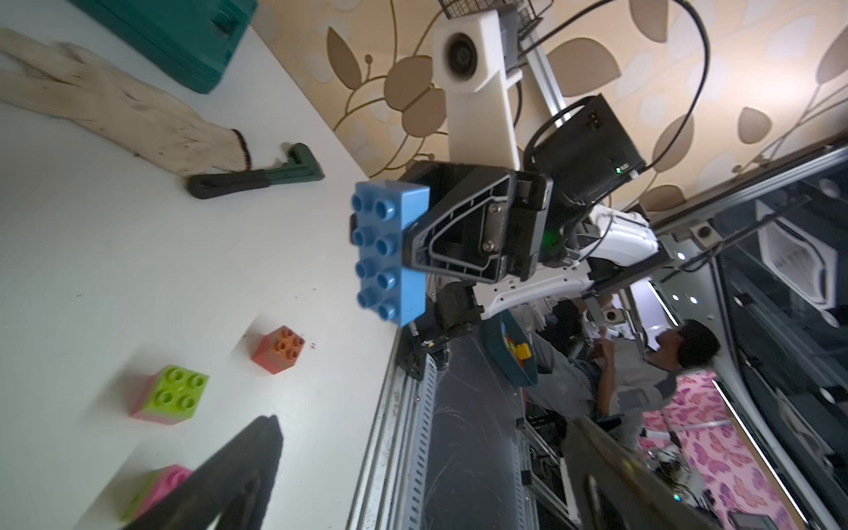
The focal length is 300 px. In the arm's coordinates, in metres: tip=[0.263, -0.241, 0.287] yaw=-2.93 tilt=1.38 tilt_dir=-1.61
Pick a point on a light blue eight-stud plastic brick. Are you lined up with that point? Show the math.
Light blue eight-stud plastic brick: pixel (390, 253)
Going straight down, the gripper lands at: (131, 515)
Error right in the image ≈ -0.013 m, ignoring height (the point only appears right of the landing spot because of the viewpoint)
Error up in the image ≈ 0.072 m
Image right, in the arm's axes = (cos(yaw), sin(yaw)) = (cos(-2.93), sin(-2.93)) = (-0.978, -0.210)
Image up, in the arm's axes = (-sin(yaw), cos(yaw)) = (0.210, -0.978)
Move = error right × image right + error up × image up = -0.013 × (-0.978, -0.210) + 0.072 × (0.210, -0.978) = (0.028, -0.068) m
Target = tip + move = (0.263, -0.241) + (0.028, -0.068) = (0.291, -0.309) m
Distance to move = √(0.028² + (-0.068)²) = 0.074 m
Lined up (within 0.02 m)? 0.074 ≥ 0.02, so no
